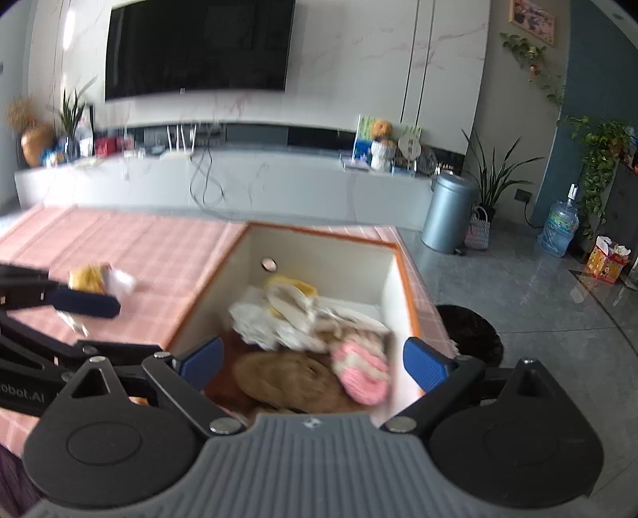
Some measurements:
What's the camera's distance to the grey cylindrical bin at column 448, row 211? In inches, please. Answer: 56.2 inches
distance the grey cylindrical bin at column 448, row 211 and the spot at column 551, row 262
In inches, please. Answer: 41.7 inches
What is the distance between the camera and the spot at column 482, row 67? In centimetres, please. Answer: 134.1 centimetres
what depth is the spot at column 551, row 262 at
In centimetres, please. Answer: 164.8 centimetres
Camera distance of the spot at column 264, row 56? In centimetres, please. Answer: 130.5 centimetres
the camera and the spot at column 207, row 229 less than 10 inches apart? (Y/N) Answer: N
